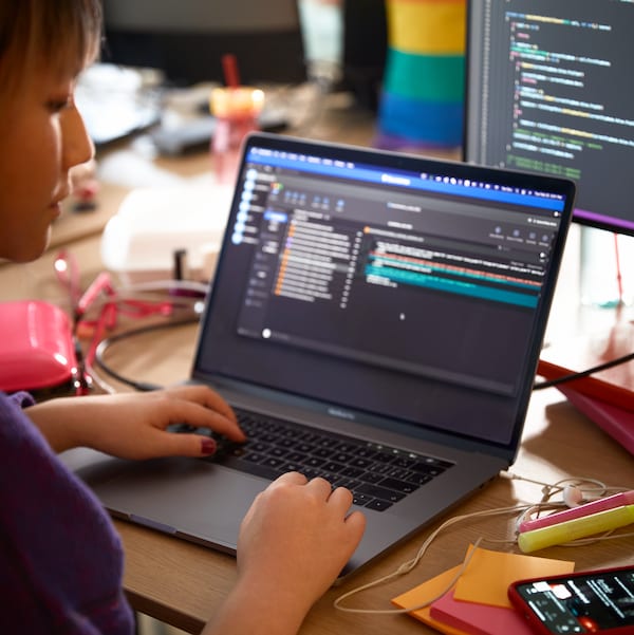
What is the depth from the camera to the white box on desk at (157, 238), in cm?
143.4
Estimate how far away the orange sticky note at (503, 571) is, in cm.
78.5
